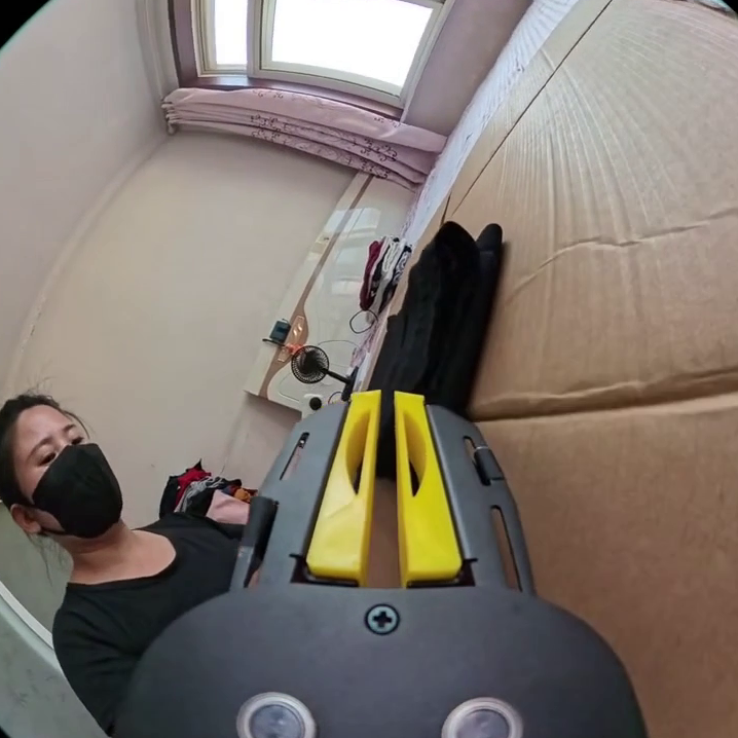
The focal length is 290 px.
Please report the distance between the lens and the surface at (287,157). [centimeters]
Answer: 379.0 cm
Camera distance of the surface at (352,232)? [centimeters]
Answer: 354.2 cm
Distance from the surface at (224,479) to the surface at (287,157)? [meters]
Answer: 4.537 m
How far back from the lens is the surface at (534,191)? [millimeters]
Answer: 395 mm
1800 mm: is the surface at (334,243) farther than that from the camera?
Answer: yes
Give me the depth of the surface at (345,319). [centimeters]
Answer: 312.3 cm
